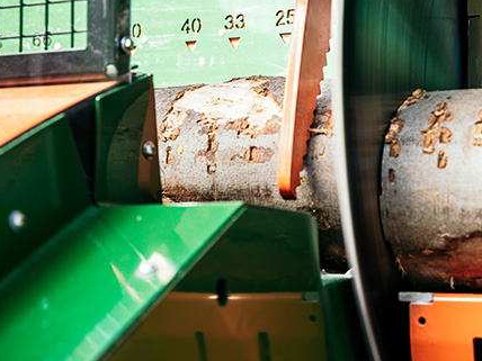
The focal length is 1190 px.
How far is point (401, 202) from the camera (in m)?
1.463
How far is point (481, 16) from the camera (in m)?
1.809
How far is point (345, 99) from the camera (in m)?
1.380
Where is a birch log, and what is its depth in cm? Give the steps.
Pixel: (246, 153)
Endpoints: (155, 99), (338, 207)
Size in the image = √((338 − 155)² + (207 − 99)²) = 212 px
Physical size ≈ 30.0 cm
Depth = focal length × physical size ÷ size in the image = 1190 × 30.0 ÷ 212 = 168.4 cm
